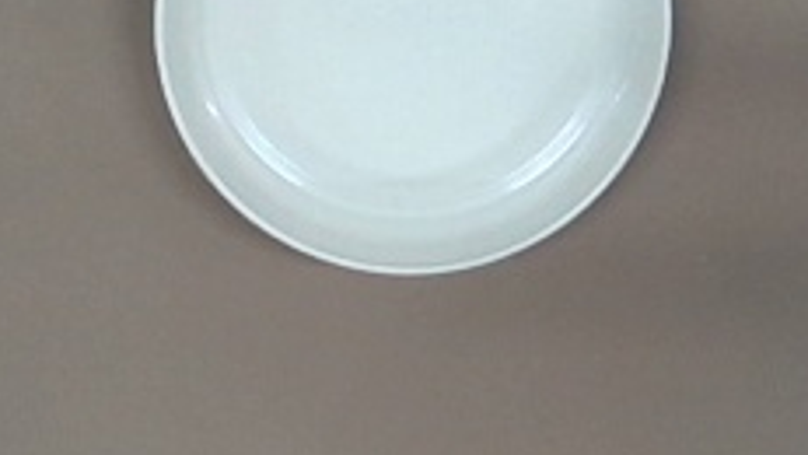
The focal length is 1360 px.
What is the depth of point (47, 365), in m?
0.579
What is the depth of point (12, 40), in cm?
53.6
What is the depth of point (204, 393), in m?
0.588
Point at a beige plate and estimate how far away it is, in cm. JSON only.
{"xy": [417, 22], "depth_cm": 54.0}
